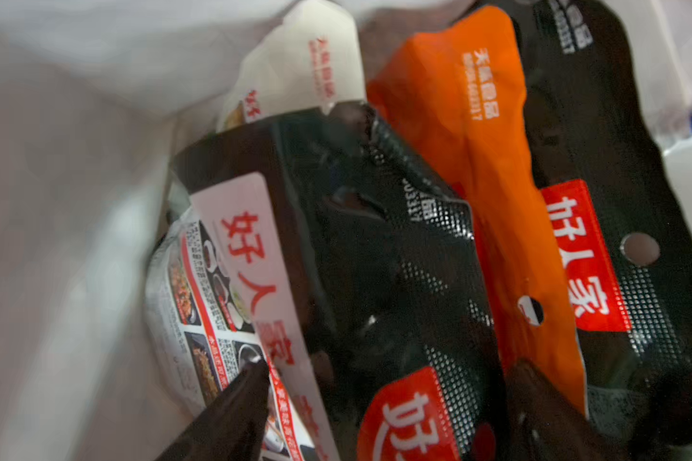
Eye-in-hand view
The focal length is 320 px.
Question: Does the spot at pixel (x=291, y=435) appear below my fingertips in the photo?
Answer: Yes.

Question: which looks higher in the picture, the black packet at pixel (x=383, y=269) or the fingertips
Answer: The black packet at pixel (x=383, y=269).

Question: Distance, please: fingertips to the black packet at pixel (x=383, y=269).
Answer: 1.4 inches.

